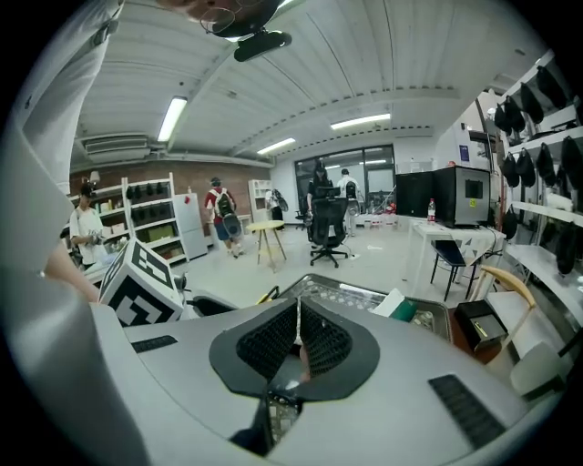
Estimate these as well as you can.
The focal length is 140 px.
Comparing how far pixel (201, 261) and pixel (199, 273) are from the camera, the farther is pixel (201, 261).
In this image, the depth of pixel (321, 111) is roughly 2.13m.
The estimated distance from pixel (284, 216) to pixel (321, 111) is 3.88m.
